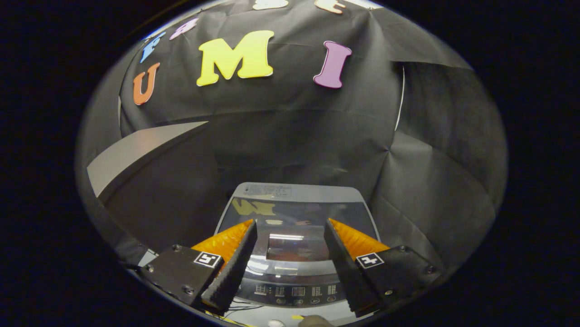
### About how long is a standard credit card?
A standard credit card is about 8.6 centimetres long.

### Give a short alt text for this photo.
A fisheye view of a two-fingered gripper in front of a grey appliance, with colourful letters on a black backdrop.

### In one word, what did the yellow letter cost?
Unknown

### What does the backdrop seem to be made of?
It looks like black fabric or sheeting with creases in it.

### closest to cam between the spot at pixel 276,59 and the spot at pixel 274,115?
the spot at pixel 276,59

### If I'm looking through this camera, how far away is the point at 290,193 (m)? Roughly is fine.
0.39 m

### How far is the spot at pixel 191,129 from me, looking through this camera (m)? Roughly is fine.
0.24 m

